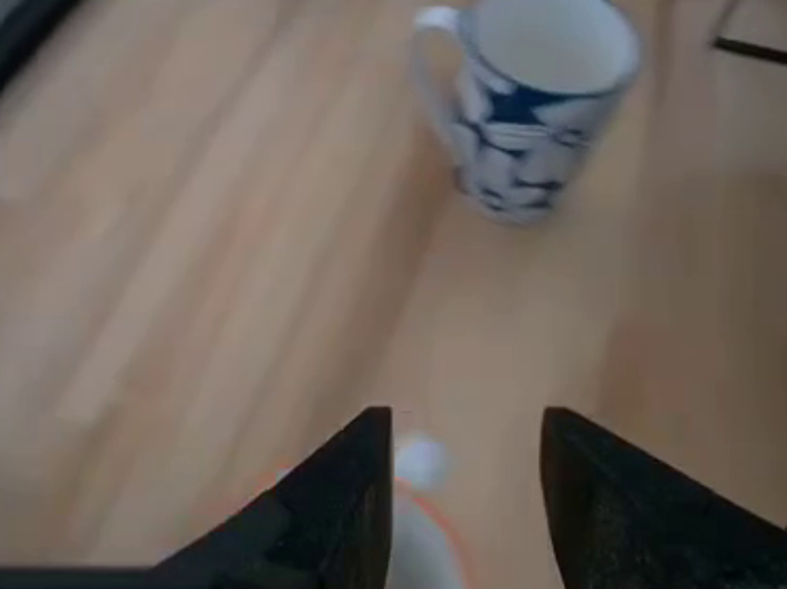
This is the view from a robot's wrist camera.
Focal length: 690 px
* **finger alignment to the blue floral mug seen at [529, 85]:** Right by 39 millimeters, up by 53 millimeters
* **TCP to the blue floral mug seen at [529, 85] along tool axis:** 227 millimeters
